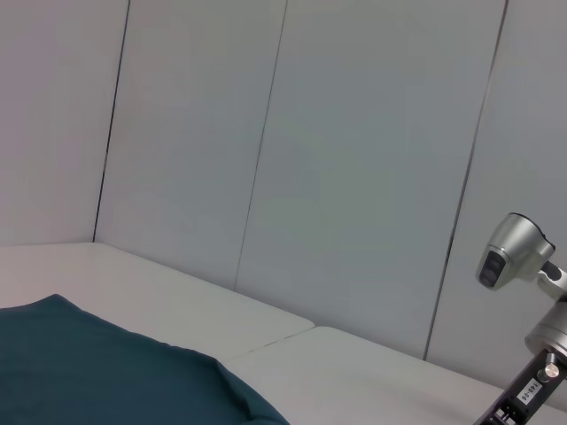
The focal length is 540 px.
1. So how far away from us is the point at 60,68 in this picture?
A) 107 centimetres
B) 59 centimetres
A) 107 centimetres
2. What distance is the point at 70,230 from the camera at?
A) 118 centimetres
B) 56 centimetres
A) 118 centimetres
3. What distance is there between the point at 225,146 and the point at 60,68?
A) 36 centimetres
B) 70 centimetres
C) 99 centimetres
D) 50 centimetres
A) 36 centimetres
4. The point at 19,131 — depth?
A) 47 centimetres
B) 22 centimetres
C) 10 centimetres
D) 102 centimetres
D) 102 centimetres
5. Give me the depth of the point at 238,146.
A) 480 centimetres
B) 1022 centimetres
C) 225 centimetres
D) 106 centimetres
D) 106 centimetres
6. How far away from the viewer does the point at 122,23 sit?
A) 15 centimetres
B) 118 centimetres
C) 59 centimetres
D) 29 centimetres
B) 118 centimetres
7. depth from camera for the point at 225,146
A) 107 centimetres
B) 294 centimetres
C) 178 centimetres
A) 107 centimetres
